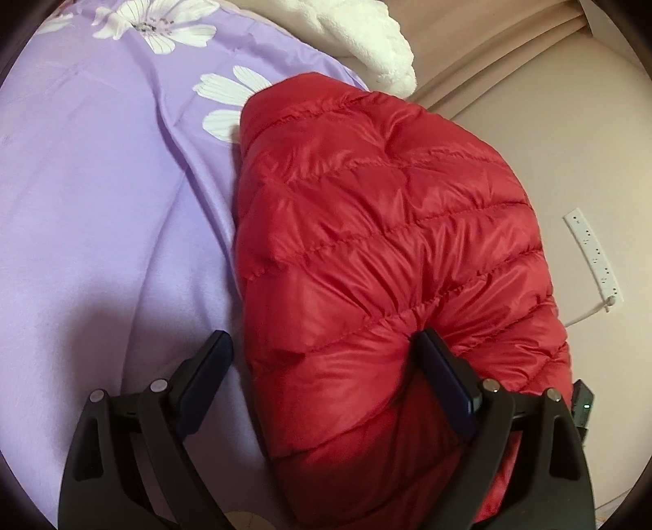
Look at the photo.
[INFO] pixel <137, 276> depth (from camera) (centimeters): 9.6
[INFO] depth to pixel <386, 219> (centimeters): 10.3
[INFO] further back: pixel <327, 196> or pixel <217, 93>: pixel <217, 93>
